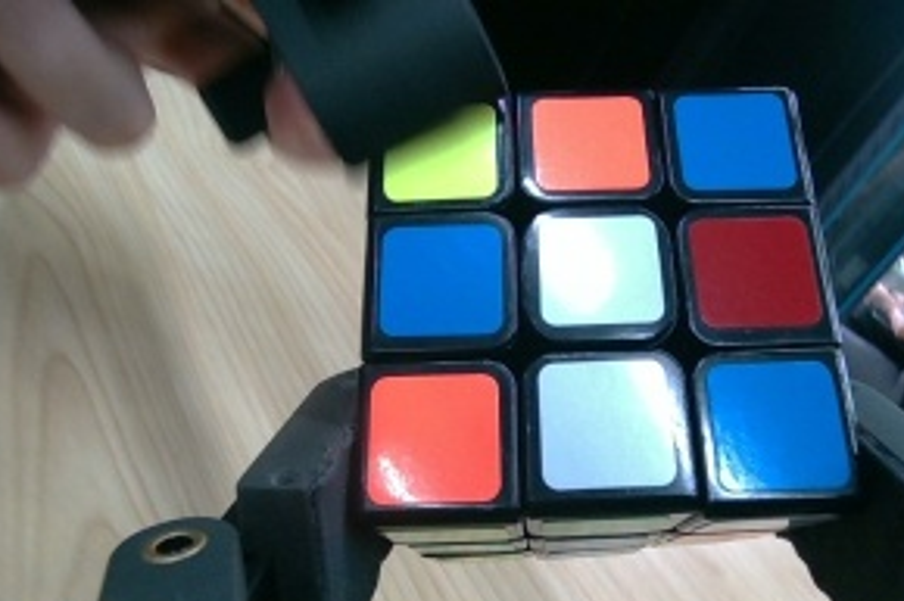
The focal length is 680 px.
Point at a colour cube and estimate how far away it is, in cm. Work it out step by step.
Position in the image: (609, 412)
Edge pixels: (367, 329), (834, 315)
Size in the image = √((834 − 367)² + (329 − 315)²) = 467 px
Real size ≈ 5.6 cm
Depth = focal length × real size / size in the image = 680 × 5.6 / 467 = 8.2 cm
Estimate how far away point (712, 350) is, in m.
0.080
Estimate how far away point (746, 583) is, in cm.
29.3
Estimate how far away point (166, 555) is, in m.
0.063
